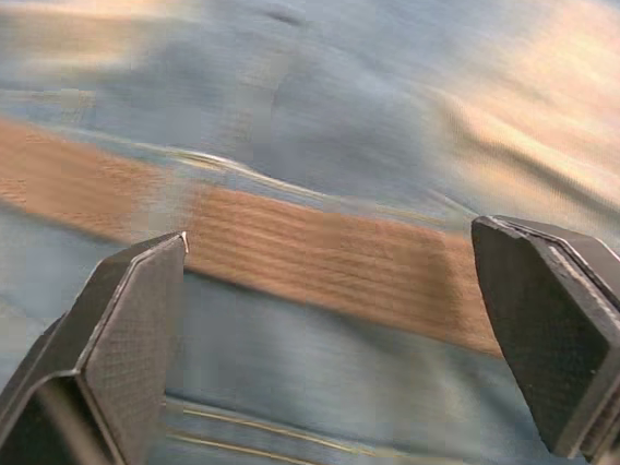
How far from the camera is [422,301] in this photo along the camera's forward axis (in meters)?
0.121

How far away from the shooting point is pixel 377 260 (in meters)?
0.126

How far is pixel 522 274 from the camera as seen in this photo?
0.259ft

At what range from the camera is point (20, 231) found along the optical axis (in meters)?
0.140

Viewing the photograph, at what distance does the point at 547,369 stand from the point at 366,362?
5.4cm

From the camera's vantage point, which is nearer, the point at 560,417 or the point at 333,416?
the point at 560,417

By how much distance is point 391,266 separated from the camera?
125mm

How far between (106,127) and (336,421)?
129 mm

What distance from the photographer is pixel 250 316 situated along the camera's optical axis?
0.123 meters

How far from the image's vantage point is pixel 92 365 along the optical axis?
6.0 cm

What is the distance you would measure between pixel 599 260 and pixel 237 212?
96mm

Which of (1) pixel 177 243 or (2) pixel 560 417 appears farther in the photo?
(1) pixel 177 243

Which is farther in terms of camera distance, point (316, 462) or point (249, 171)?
point (249, 171)

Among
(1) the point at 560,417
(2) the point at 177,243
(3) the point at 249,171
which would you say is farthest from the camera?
(3) the point at 249,171

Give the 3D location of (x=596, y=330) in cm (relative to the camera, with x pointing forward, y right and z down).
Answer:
(6.1, 4.1, 1.4)

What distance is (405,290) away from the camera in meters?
0.122

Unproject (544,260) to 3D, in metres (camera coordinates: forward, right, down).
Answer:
(0.072, 0.039, 0.005)

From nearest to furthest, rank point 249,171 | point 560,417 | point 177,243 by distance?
point 560,417 → point 177,243 → point 249,171

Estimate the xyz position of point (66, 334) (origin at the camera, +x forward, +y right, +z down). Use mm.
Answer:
(63, -36, 15)

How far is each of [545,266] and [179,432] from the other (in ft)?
0.317

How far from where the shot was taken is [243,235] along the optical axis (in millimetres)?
131

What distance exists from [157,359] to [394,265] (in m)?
0.071

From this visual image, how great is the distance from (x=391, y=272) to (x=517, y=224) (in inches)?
1.72
